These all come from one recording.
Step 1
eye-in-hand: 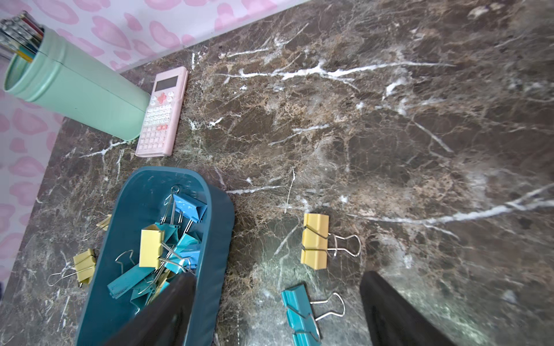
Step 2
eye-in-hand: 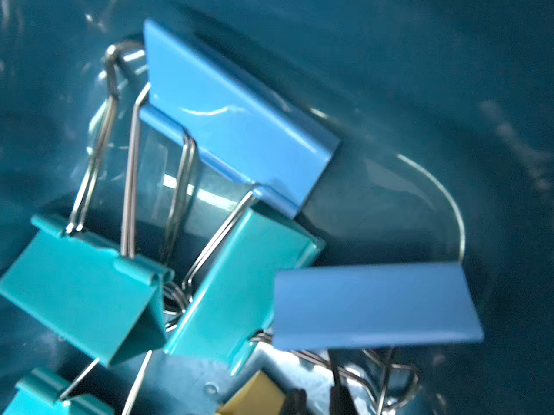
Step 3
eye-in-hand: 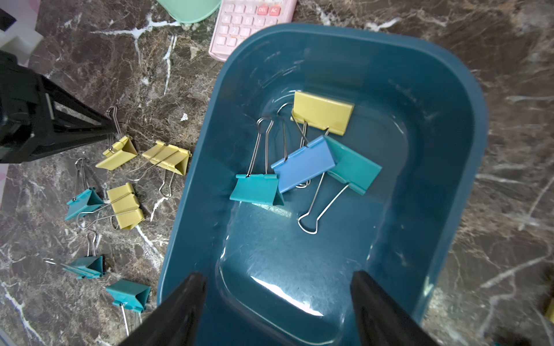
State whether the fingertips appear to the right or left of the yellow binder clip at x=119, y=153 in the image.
Right
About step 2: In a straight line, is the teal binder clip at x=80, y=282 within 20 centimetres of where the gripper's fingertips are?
Yep
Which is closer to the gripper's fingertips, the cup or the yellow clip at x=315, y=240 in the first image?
The yellow clip
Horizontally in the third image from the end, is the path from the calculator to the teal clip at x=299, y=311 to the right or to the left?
Right
